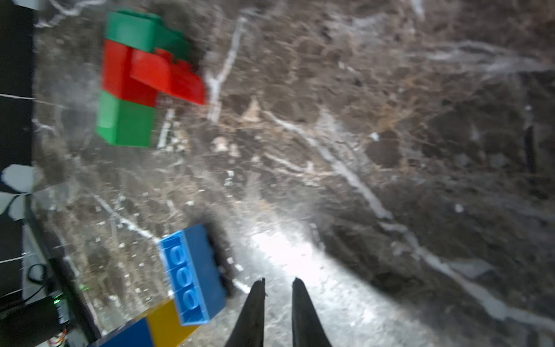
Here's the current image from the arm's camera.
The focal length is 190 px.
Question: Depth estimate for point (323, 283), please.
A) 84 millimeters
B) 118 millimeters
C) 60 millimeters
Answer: B

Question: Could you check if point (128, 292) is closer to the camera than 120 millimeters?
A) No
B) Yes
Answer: A

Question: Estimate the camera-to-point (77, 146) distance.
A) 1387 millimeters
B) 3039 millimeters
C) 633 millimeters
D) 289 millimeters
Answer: D

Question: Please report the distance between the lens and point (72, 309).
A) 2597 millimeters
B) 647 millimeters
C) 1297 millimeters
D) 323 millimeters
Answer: D

